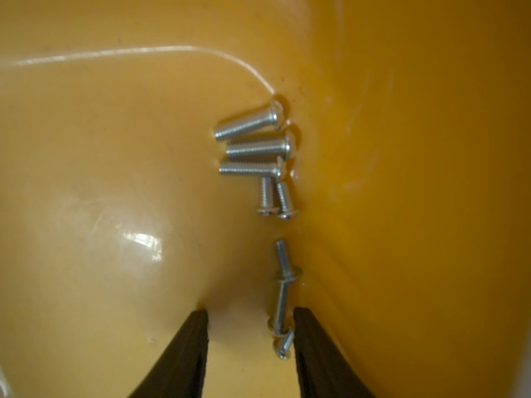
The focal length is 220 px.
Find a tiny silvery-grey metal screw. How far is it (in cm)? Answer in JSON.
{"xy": [267, 116], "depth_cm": 7.6}
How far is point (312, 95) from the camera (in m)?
0.079
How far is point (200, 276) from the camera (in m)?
0.094
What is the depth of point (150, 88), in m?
0.073
